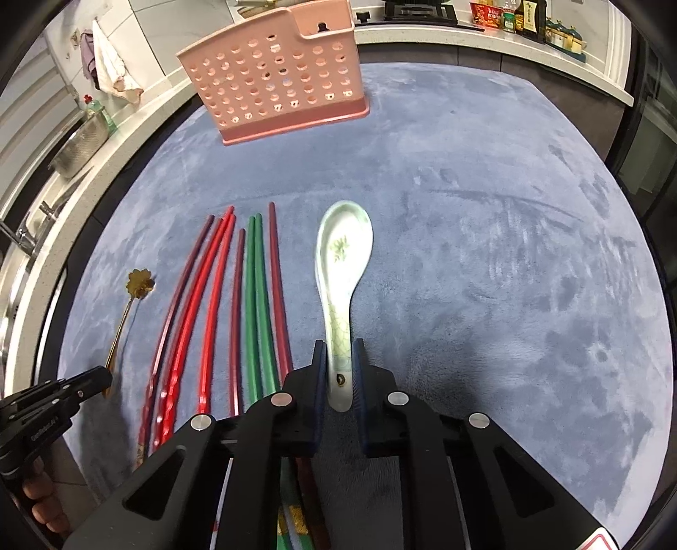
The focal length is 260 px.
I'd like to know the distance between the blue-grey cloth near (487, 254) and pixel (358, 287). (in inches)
3 in
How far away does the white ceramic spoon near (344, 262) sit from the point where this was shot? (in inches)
6 in
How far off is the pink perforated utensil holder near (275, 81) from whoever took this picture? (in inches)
8 in
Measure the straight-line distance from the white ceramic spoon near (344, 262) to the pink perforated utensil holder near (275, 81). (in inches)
8 in
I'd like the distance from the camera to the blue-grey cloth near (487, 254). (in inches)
6 in
